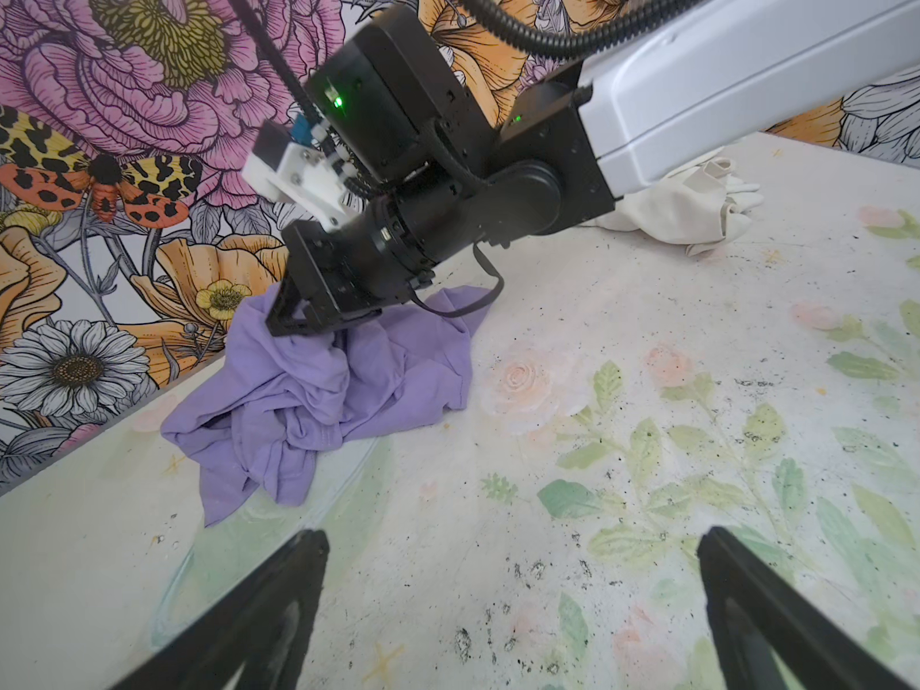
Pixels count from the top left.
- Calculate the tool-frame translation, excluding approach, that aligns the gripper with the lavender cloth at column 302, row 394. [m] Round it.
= 0.18 left; 0.11 down
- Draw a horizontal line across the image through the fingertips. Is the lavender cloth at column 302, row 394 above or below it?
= above
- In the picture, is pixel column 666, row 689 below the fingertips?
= yes
